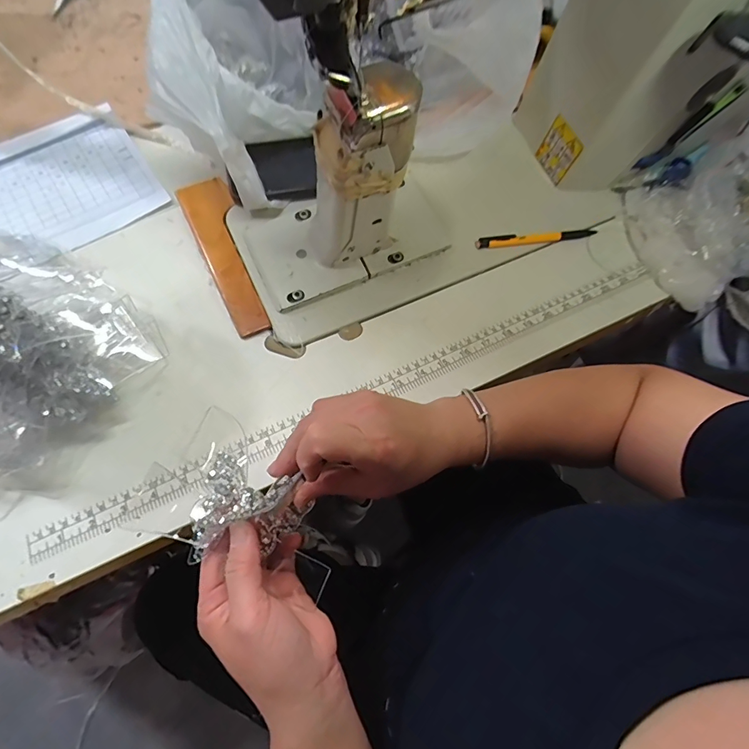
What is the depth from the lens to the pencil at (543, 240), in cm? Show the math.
Edge pixels: (475, 243), (594, 234)
Physical size across the view ≈ 13.5 cm
Apparent size = √((594 − 475)² + (243 − 234)²) = 119 px
Focal length ≈ 430 px
Depth = focal length × physical size / apparent size = 430 × 13.5 / 119 = 48.8 cm
